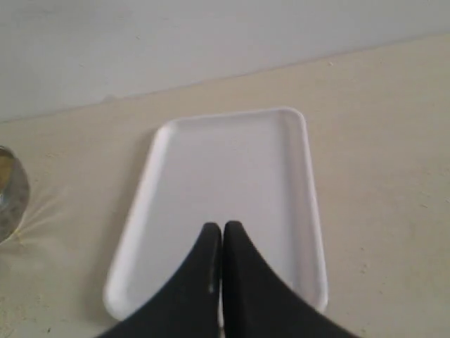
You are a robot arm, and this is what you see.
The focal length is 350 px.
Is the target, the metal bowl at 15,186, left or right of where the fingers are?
Left
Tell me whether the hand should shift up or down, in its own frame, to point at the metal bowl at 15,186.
Down
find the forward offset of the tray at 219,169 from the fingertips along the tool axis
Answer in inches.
About 11.1 in
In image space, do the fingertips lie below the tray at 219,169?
Yes
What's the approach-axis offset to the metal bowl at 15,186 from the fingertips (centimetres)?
About 24.2 cm
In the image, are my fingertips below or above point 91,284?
Above
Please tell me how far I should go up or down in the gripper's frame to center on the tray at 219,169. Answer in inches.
3.5 in down
